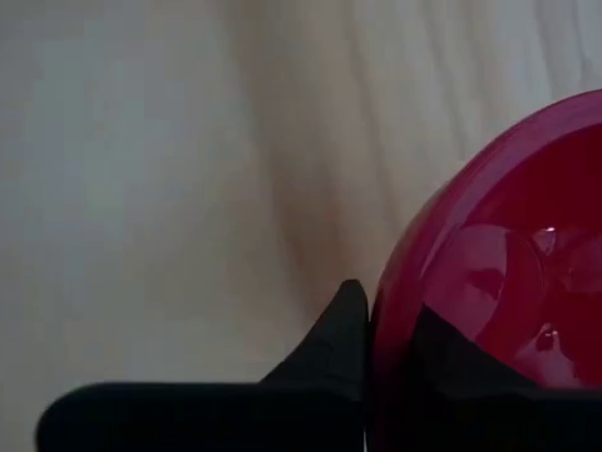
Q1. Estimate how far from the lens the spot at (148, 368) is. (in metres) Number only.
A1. 0.161

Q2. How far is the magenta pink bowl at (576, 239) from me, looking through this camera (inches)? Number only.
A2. 4.4

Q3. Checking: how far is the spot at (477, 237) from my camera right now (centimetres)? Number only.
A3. 10.8

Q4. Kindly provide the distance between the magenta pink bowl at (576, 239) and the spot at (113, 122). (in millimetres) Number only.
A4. 160

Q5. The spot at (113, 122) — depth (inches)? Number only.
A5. 6.1

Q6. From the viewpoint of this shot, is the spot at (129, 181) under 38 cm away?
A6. Yes.

